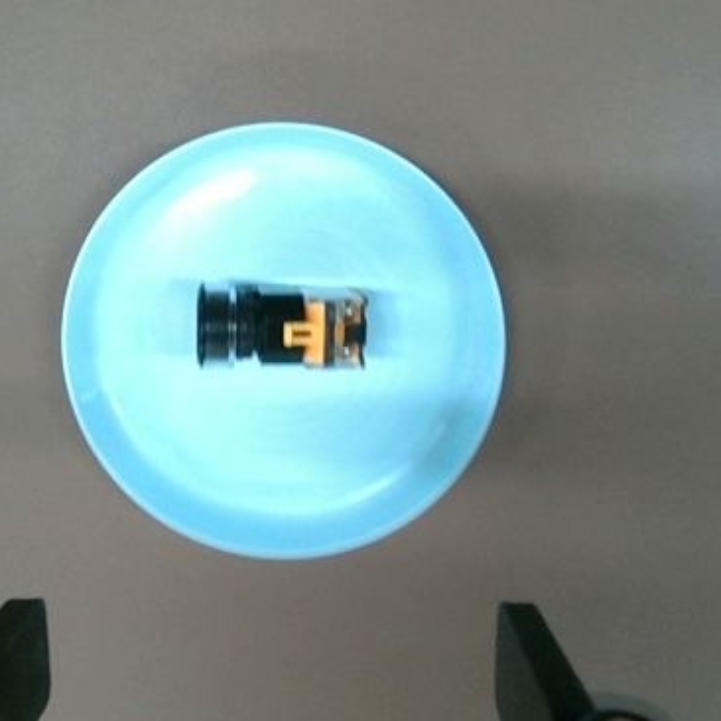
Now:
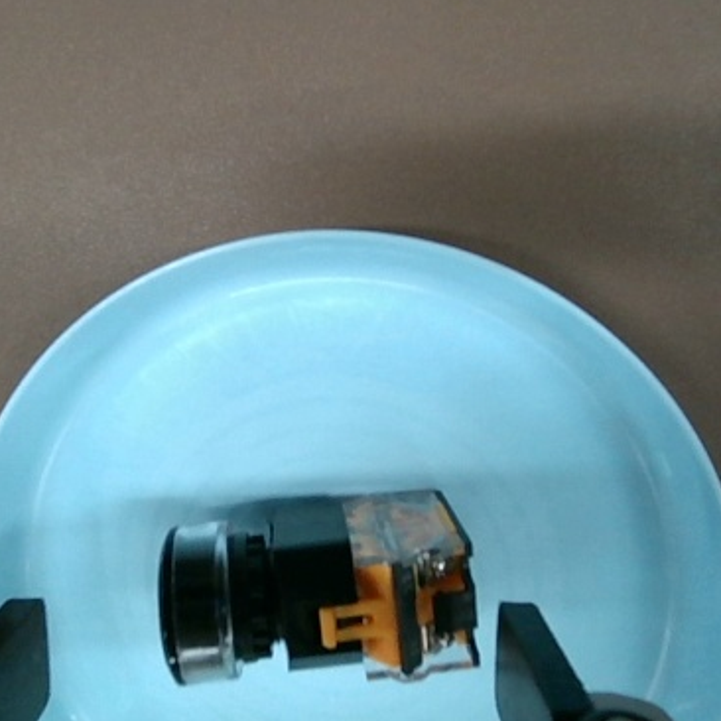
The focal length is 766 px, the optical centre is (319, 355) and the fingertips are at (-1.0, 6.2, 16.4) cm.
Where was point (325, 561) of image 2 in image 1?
[289, 301]
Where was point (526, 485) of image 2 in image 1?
[396, 282]
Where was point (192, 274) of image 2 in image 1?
[224, 142]
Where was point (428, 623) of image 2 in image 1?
[340, 340]
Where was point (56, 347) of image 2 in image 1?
[141, 175]
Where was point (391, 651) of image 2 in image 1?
[319, 353]
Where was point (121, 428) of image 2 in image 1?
[168, 232]
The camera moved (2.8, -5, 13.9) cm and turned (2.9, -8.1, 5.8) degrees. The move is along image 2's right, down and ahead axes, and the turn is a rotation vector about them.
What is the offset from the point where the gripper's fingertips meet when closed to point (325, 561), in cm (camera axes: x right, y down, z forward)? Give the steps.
Same point in image 1: (289, 301)
Lens distortion: small
Without the rotation = (289, 301) rotated by (-2.9, 8.1, -5.8) degrees = (394, 338)
Parallax in y = 338 − 561 = -223 px
Pixels from centre = 338 − 355 = -17 px
Depth = (focal length × move down − pixels from centre × move ahead) ÷ parallax = (766 × (-5) − (-17) × 13.9) ÷ (-223) = (-3830 − (-236.3)) ÷ (-223) = -3593.7 ÷ (-223) = 16.1 cm
Right of the camera = (x − centre x) × depth ÷ focal length = (325 − 319) × 16.1 ÷ 766 = 0.1 cm
Down from the camera = (y − centre y) × depth ÷ focal length = (561 − 355) × 16.1 ÷ 766 = 4.3 cm
Offset = (right, down, depth) − fingertips = (0.1, 4.3, 16.1) − (-1.0, 6.2, 16.4) = (1.1, -1.9, -0.3) cm
Is that point where the fingertips would close? no
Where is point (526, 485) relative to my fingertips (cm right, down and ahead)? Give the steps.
Same point in image 1: (396, 282)
Lens distortion: small
Without the rotation = (396, 282) rotated by (-2.9, 8.1, -5.8) degrees = (501, 307)
Parallax in y = 307 − 485 = -178 px
Pixels from centre = 307 − 355 = -48 px
Depth = (focal length × move down − pixels from centre × move ahead) ÷ parallax = (766 × (-5) − (-48) × 13.9) ÷ (-178) = (-3830 − (-667.2)) ÷ (-178) = -3162.8 ÷ (-178) = 17.8 cm
Right of the camera = (x − centre x) × depth ÷ focal length = (526 − 319) × 17.8 ÷ 766 = 4.8 cm
Down from the camera = (y − centre y) × depth ÷ focal length = (485 − 355) × 17.8 ÷ 766 = 3.0 cm
Offset = (right, down, depth) − fingertips = (4.8, 3.0, 17.8) − (-1.0, 6.2, 16.4) = (5.8, -3.2, 1.4) cm
Is that point where the fingertips would close? no
